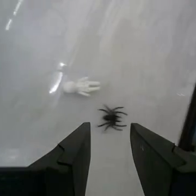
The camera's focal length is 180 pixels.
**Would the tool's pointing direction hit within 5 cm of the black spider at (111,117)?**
yes

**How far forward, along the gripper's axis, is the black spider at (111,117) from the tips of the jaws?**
about 7.7 cm

